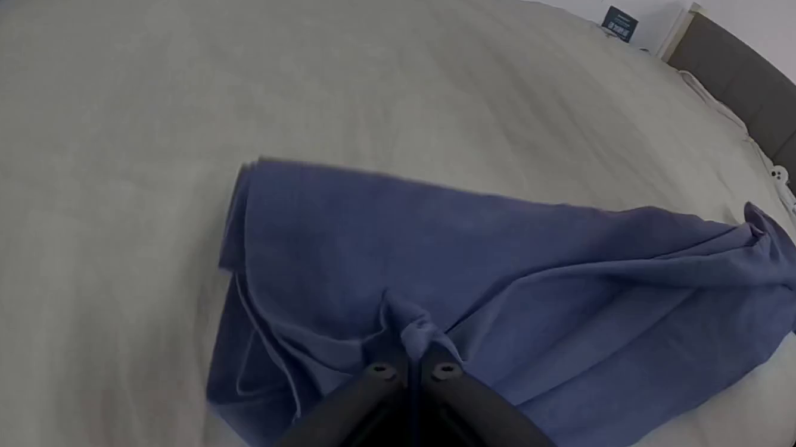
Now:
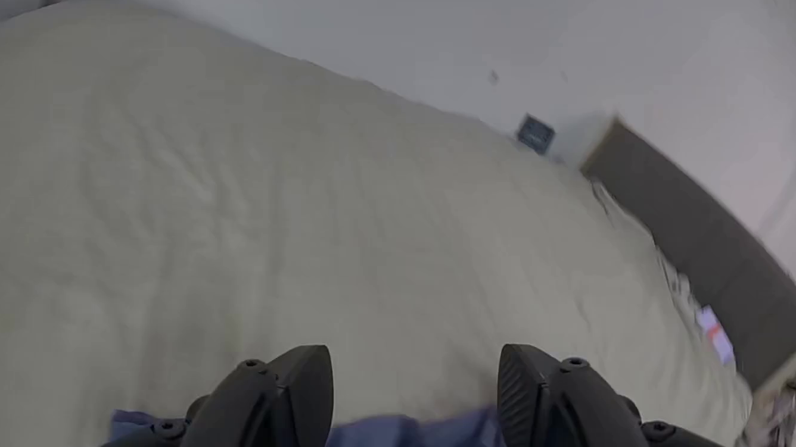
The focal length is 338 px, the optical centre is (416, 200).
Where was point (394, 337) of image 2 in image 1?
[613, 190]
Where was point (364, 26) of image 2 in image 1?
out of view
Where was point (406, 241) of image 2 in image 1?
[574, 105]
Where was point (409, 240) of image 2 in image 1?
[574, 104]
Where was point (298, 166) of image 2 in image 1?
[442, 35]
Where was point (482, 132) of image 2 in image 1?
[568, 23]
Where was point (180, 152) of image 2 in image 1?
[312, 22]
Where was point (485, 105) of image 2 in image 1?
out of view
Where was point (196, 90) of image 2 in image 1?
out of view
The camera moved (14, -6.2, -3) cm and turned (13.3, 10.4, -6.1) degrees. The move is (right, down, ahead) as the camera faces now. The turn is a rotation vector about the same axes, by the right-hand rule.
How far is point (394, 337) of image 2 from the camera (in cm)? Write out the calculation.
Match in image 1: (613, 190)
Lens distortion: too large to triangulate
Depth by eye ≈ 31.1 cm
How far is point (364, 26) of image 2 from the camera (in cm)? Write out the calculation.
Match in image 1: out of view, so can't triangulate
Depth by eye ≈ 94.8 cm
